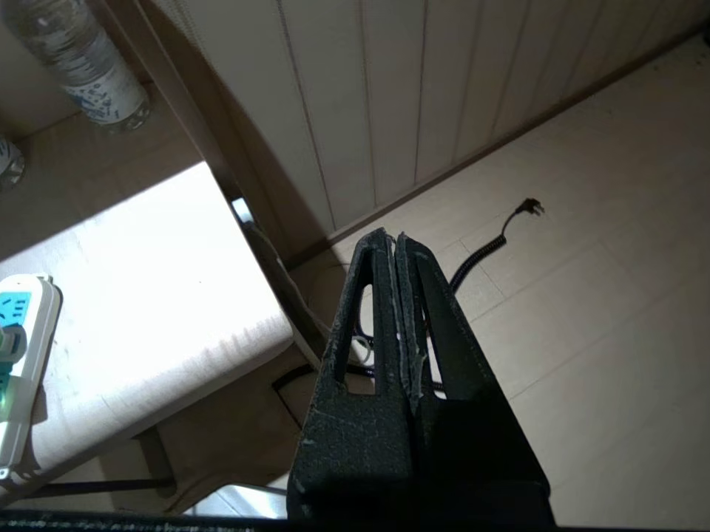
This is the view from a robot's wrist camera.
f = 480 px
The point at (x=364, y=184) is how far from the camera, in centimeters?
Approximately 115 centimeters.
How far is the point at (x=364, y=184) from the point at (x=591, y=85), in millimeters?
About 804 millimeters apart.
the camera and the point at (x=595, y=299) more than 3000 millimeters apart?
No.
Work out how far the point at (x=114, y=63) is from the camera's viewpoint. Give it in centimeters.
Depth: 51 centimeters.
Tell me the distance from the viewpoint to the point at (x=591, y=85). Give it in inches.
56 inches, roughly.
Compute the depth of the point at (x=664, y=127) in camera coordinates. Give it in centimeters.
Maybe 149 centimeters.
